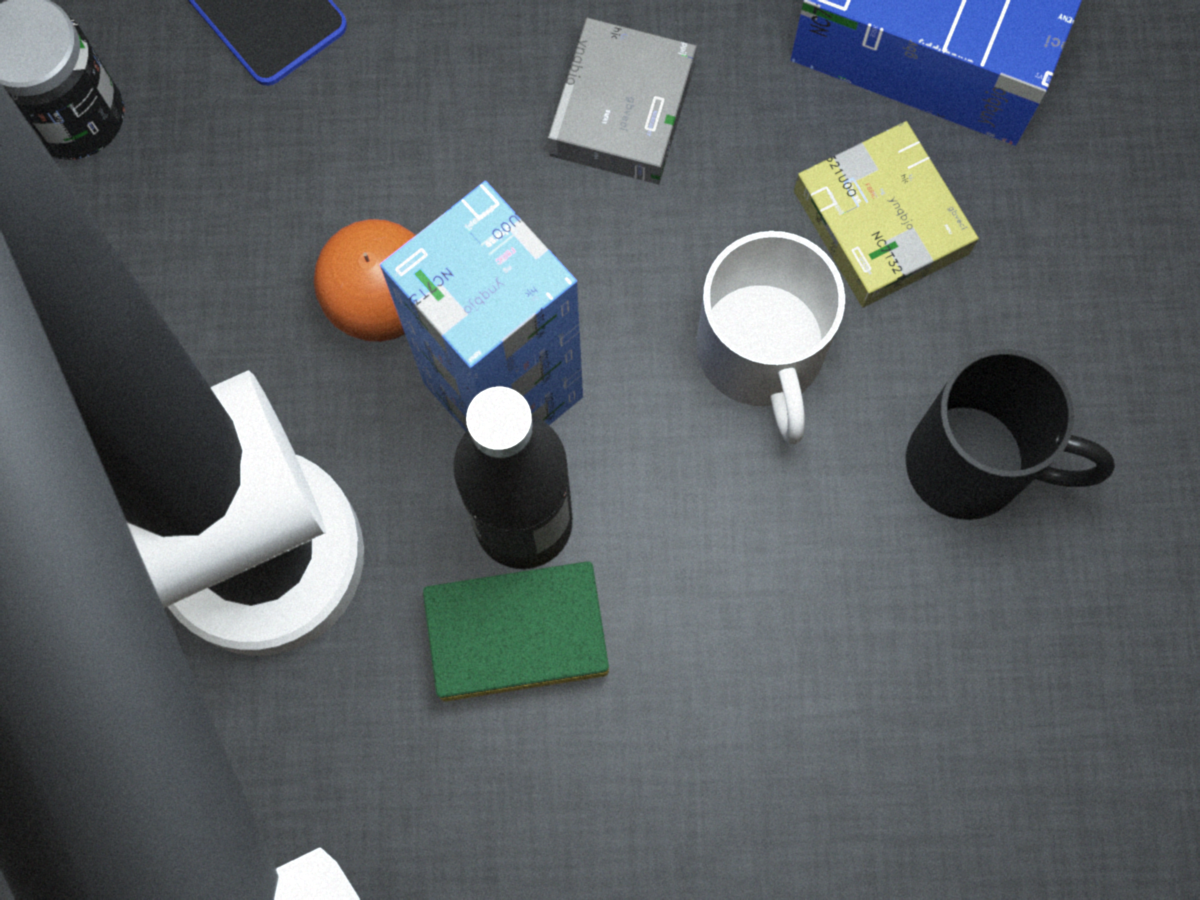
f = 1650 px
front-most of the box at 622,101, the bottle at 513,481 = the bottle
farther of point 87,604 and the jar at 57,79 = the jar at 57,79
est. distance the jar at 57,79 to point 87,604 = 613 millimetres
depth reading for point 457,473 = 861 millimetres
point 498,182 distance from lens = 1058 millimetres
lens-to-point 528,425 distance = 778 millimetres
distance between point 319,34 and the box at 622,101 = 207 millimetres
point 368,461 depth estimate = 1012 millimetres
